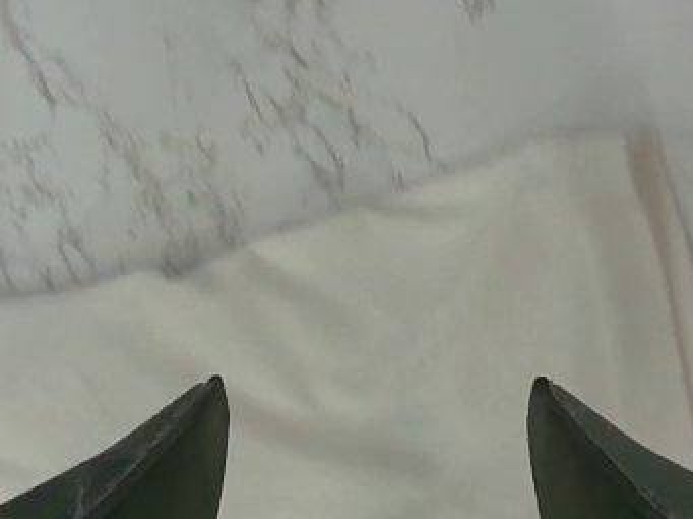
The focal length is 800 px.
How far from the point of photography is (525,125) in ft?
1.023

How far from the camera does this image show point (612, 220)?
0.956 feet

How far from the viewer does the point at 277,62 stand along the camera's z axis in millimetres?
366

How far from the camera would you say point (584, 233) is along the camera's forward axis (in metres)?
0.295

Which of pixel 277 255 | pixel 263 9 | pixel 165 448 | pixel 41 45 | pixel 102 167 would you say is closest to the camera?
pixel 165 448

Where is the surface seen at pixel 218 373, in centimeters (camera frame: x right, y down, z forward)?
(-5.6, 5.1, 35.4)

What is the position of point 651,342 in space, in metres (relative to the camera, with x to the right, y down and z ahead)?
(0.109, 0.030, 0.278)

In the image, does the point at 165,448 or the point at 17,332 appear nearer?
the point at 165,448

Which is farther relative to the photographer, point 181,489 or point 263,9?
point 263,9

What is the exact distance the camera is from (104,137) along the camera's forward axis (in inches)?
15.88

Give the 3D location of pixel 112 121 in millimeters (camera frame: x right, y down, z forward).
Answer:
(-116, -68, 403)

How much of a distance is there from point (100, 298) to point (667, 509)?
0.341 metres

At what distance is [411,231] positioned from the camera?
0.325 metres

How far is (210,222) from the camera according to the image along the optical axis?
1.208 ft

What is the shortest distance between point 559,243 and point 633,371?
55mm

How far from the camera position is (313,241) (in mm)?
343

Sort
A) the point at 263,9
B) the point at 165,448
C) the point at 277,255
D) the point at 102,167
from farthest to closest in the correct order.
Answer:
the point at 102,167 > the point at 263,9 > the point at 277,255 > the point at 165,448

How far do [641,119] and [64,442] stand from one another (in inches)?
11.72

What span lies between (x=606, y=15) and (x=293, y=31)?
5.44 inches

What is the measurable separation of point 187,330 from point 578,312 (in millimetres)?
175

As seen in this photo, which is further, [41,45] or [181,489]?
[41,45]

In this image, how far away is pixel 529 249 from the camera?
0.994 feet

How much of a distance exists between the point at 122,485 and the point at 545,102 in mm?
254
